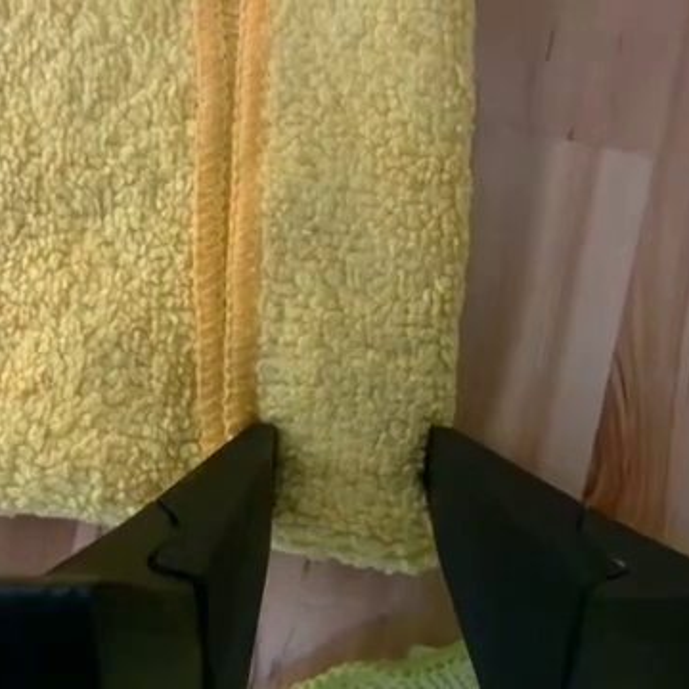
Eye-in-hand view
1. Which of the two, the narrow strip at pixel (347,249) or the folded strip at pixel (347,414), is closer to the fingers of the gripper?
folded strip
